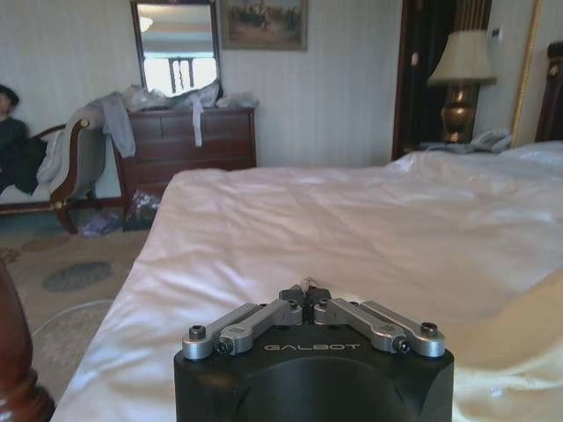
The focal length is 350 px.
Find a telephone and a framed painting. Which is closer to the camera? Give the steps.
Telephone: pixel (493, 141), depth ~ 216.6 cm
Framed painting: pixel (255, 24), depth ~ 318.5 cm
Depths: 216.6 < 318.5
Closer to the camera: telephone
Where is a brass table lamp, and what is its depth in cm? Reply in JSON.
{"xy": [464, 66], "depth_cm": 225.8}
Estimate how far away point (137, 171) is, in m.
2.876
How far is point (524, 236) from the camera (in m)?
0.785
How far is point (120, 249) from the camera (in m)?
2.361
